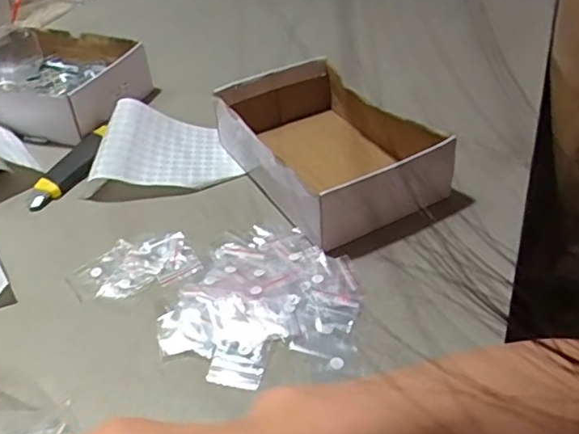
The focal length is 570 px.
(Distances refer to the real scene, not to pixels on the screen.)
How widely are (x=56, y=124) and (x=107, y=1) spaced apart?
54.7 centimetres

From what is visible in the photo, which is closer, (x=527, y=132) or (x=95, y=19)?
(x=527, y=132)

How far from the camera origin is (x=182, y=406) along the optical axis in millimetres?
401

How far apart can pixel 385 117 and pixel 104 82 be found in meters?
0.34

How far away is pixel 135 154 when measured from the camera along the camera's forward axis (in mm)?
602

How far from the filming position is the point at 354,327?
1.432 feet

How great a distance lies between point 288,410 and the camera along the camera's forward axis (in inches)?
11.23

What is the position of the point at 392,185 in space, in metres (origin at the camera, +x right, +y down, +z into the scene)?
(0.096, -0.029, 0.534)

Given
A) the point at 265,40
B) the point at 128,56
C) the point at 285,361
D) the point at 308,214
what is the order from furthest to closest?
1. the point at 265,40
2. the point at 128,56
3. the point at 308,214
4. the point at 285,361

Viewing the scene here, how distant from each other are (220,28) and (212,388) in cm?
80.9

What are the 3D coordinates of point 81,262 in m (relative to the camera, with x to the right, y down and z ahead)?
(-0.189, 0.041, 0.519)

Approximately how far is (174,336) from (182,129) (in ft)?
0.98

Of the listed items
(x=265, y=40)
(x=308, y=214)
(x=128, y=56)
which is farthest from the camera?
(x=265, y=40)

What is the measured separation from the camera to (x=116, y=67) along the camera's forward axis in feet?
2.30

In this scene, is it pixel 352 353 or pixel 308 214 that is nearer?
pixel 352 353

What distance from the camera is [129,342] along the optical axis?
44.7 centimetres

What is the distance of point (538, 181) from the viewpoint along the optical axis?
744mm

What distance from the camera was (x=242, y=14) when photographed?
3.412 ft

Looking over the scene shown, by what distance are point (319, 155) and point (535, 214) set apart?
13.46 inches

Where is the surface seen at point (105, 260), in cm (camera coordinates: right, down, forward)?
(-16.7, 4.0, 51.8)

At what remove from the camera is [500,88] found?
746 mm

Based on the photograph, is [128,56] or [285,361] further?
[128,56]

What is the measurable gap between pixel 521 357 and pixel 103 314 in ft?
1.04
